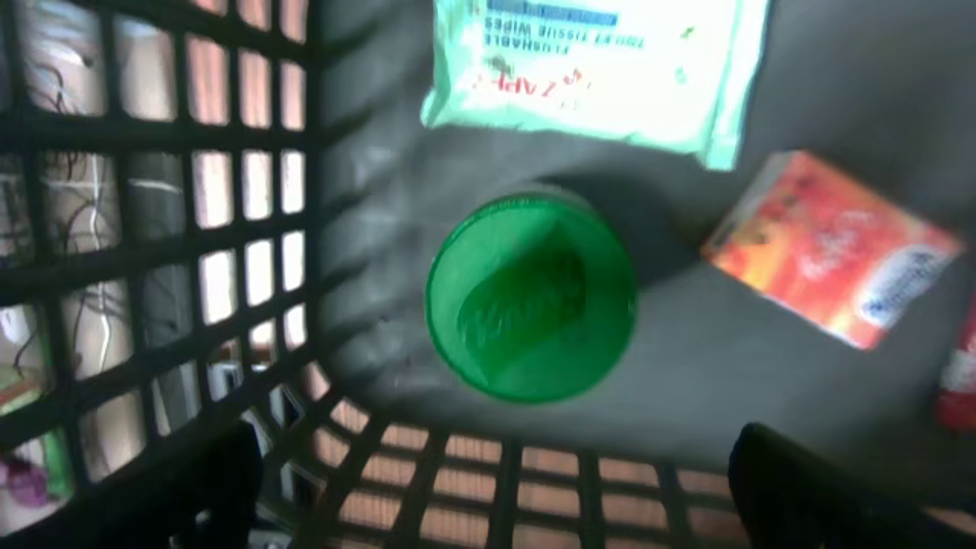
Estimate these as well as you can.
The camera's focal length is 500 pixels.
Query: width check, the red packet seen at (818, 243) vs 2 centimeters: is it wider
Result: Yes
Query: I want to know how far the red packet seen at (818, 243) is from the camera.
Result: ~18.9 centimeters
